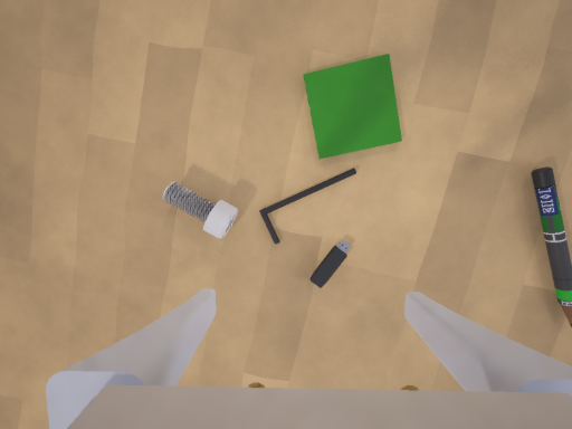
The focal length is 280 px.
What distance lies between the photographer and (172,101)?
19.8cm

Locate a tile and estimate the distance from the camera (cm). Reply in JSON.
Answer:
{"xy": [353, 106], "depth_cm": 18.8}

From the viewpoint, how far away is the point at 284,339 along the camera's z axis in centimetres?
22.1

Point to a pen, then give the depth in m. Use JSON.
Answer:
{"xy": [554, 236], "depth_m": 0.189}

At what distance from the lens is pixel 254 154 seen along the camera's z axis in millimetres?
201

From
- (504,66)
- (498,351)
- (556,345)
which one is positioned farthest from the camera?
(556,345)

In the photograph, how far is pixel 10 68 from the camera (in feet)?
0.66

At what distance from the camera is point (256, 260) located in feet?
0.70

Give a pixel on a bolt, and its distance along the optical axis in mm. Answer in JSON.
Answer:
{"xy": [202, 209], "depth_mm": 189}

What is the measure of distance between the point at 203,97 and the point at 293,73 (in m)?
0.07

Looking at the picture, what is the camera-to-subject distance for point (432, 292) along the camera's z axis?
0.21 m

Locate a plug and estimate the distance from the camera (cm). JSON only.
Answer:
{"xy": [330, 264], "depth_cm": 20.2}

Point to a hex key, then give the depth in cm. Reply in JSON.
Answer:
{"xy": [298, 197], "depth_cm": 20.0}

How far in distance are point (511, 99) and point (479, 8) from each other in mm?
63

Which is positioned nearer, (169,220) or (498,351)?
(498,351)

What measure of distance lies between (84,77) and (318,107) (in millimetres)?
169

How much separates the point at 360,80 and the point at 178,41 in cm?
12.8

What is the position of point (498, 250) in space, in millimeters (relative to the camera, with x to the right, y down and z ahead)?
(156, 27, 202)

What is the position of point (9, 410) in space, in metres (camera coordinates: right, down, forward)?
(-0.243, 0.173, 0.244)

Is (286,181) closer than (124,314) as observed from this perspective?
Yes

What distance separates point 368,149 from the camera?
19.6 centimetres

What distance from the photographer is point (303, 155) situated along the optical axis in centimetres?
19.9
